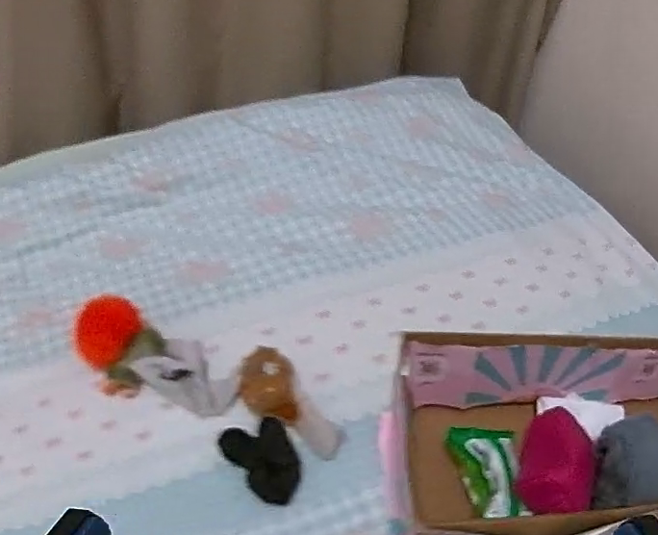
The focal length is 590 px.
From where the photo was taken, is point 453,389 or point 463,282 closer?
point 453,389

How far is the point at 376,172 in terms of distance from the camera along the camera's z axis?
80.4 centimetres

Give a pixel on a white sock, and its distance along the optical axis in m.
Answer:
[181, 376], 0.547 m

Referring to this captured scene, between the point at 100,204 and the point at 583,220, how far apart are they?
648 mm

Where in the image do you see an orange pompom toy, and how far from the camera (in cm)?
(109,328), 55.0 cm

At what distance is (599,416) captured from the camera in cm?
52.9

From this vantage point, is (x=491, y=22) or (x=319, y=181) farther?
(x=491, y=22)

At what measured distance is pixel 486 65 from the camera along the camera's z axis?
108.0 centimetres

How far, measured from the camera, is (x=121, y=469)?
0.496m

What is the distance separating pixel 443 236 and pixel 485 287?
94 mm

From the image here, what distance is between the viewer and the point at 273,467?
0.481 metres

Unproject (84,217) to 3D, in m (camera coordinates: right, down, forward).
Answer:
(-0.312, -0.071, 0.720)

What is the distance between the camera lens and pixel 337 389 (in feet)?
1.860

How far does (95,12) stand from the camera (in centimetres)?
79.7

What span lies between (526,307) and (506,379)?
6.10 inches

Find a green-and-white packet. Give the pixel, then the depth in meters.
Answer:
(486, 470), 0.457 meters

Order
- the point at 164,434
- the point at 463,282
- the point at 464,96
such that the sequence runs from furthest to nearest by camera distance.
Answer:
the point at 464,96 > the point at 463,282 > the point at 164,434

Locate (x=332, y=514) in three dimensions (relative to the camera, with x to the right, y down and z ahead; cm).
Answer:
(0.1, 20.7, 47.2)

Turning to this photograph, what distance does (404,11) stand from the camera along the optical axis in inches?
37.40

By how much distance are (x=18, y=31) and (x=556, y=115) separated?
894mm

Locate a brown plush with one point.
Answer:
(267,381)

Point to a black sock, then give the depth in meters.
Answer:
(263, 460), 0.483 meters
